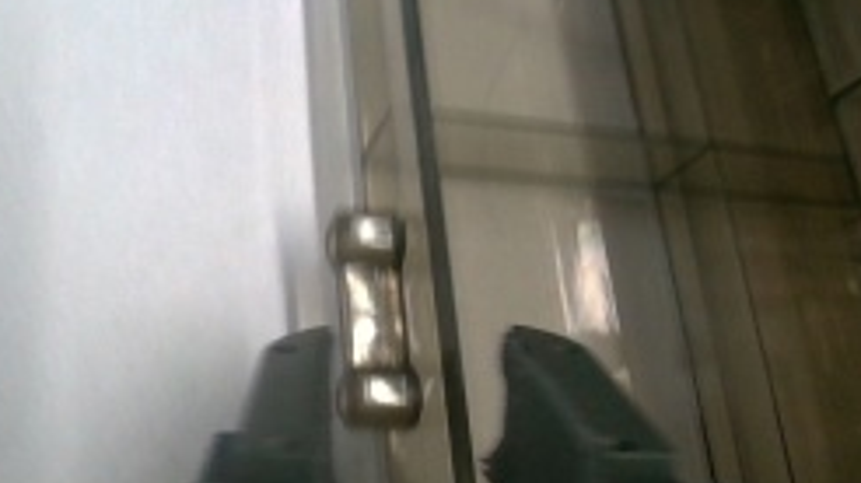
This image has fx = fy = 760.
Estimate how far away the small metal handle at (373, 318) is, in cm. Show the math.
Actual size ≈ 2.9 cm
Edges: (366, 210), (382, 430)
Apparent size = √((382 - 366)² + (430 - 210)²) = 221 px
Distance = focal length · actual size / apparent size = 760 · 2.9 / 221 = 10.0 cm
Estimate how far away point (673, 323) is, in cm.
15.1
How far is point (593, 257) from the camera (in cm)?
15.2
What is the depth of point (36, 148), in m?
0.125
